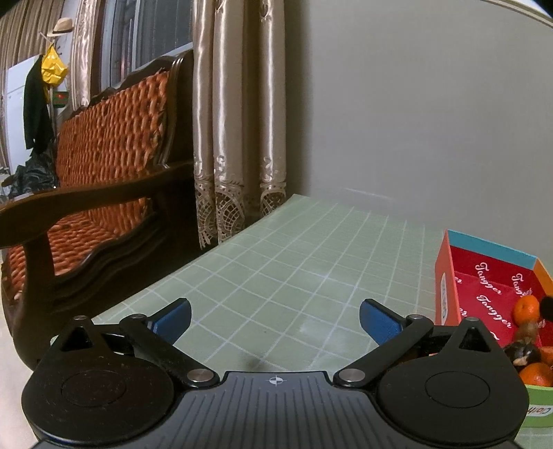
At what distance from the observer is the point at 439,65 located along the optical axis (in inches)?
13.33

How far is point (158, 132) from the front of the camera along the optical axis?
0.564 metres

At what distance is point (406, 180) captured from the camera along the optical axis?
47.6cm

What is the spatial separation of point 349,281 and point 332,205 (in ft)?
0.849

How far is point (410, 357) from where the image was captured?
73 mm

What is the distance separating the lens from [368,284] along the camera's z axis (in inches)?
10.89

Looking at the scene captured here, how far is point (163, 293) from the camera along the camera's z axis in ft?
0.819

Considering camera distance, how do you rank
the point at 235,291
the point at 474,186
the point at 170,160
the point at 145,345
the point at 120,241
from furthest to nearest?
the point at 170,160
the point at 120,241
the point at 474,186
the point at 235,291
the point at 145,345

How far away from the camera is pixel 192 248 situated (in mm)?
661

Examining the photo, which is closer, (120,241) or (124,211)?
(120,241)

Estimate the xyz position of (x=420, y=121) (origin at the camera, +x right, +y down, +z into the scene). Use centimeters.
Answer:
(28.4, -23.4, 41.2)

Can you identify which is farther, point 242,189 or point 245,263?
point 242,189

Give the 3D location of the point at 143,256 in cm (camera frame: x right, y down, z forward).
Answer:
(-33.2, 4.4, 57.7)

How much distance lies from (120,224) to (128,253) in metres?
0.219

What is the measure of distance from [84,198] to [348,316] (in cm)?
47.9

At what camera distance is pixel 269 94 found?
0.476m

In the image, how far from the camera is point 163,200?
591 millimetres

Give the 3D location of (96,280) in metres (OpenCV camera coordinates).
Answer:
(-0.418, 0.095, 0.481)

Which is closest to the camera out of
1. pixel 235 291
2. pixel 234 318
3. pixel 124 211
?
pixel 234 318

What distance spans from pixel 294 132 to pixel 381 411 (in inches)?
23.59

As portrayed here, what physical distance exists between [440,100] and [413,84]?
2.45 inches

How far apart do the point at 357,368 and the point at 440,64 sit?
21.71 inches

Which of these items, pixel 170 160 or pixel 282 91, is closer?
pixel 282 91
